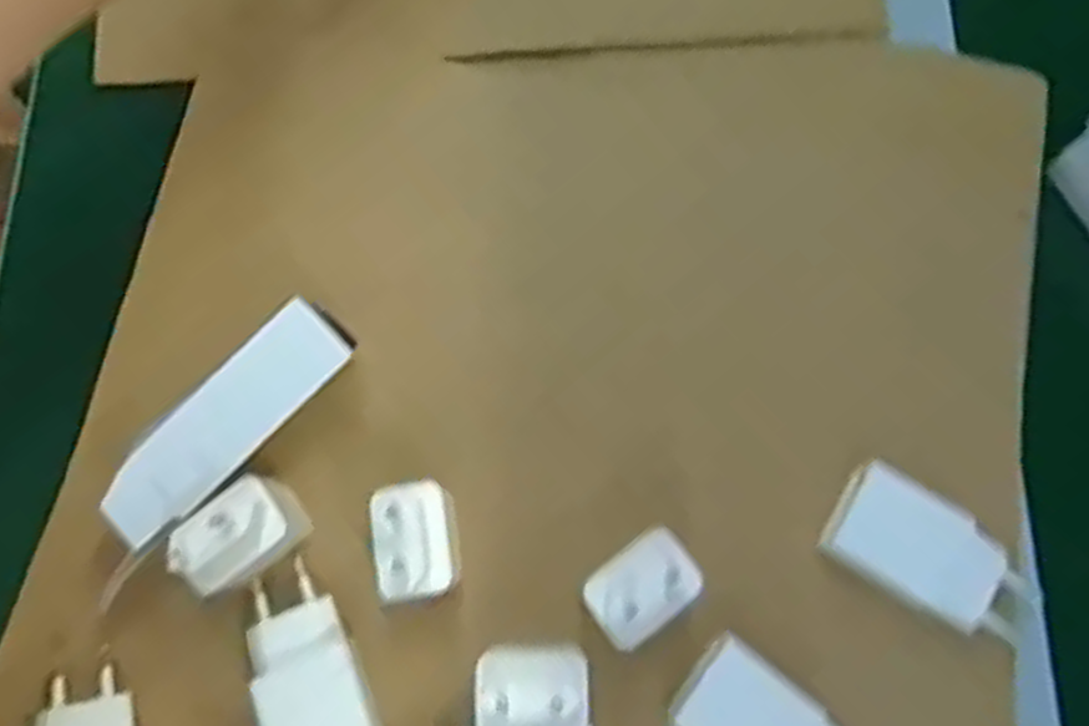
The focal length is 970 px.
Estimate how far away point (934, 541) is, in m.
0.361
